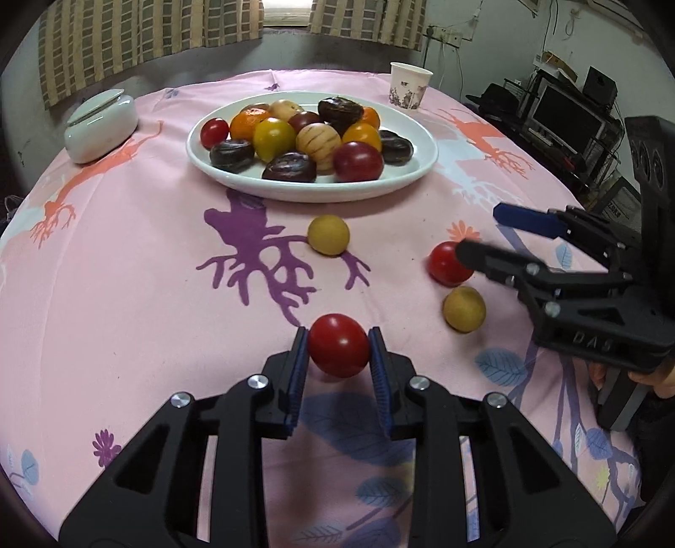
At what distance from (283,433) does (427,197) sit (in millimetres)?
218

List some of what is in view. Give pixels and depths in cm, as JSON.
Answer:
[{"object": "loose tomato", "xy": [449, 264], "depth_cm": 15.3}, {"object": "red tomato", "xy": [338, 352], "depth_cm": 10.2}]

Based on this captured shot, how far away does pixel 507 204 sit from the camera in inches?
6.26

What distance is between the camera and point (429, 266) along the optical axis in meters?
0.17

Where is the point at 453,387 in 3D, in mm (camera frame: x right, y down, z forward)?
(65, 67, 124)

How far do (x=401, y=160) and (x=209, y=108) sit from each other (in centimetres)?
30.7

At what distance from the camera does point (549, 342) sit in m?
0.08

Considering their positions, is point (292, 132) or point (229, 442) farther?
point (292, 132)

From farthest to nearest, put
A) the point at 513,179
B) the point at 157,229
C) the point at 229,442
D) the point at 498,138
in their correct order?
1. the point at 498,138
2. the point at 513,179
3. the point at 157,229
4. the point at 229,442

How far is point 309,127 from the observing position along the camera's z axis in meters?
0.19

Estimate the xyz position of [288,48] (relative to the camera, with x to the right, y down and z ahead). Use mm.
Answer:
(-185, -831, 708)

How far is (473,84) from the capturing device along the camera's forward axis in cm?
99.8

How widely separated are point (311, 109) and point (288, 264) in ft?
0.83

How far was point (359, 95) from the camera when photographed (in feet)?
1.29

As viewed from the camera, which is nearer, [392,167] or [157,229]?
[157,229]

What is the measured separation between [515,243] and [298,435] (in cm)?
23.9

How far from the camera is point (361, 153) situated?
178 mm

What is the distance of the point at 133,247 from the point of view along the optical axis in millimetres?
152
